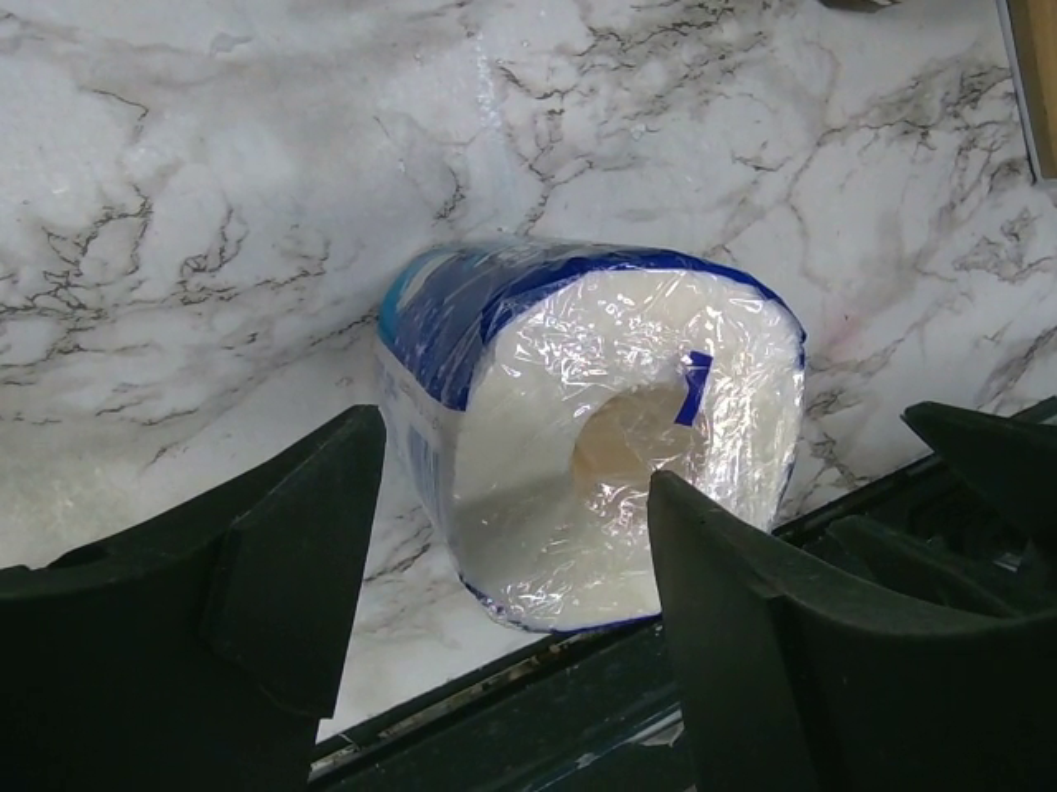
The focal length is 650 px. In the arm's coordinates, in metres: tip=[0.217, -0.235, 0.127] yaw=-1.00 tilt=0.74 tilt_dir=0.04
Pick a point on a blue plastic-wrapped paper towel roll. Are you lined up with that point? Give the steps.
Blue plastic-wrapped paper towel roll: pixel (555, 372)
Going straight down, the gripper lands at: (501, 481)
Gap right in the image ~ 0.014 m
Gap up in the image ~ 0.025 m
Image right, in the arm's axes = (cos(yaw), sin(yaw)) = (cos(-1.00), sin(-1.00)) = (0.540, -0.841)
Image up, in the arm's axes = (-sin(yaw), cos(yaw)) = (0.841, 0.540)
Move = gap right * image right + gap up * image up = 0.014 * (0.540, -0.841) + 0.025 * (0.841, 0.540) = (0.029, 0.002) m
New position = tip + move = (0.217, -0.235) + (0.029, 0.002) = (0.246, -0.233) m
Distance to move = sqrt(0.029**2 + 0.002**2) = 0.029 m
Lined up (within 0.02 m)? 0.029 >= 0.02, so no
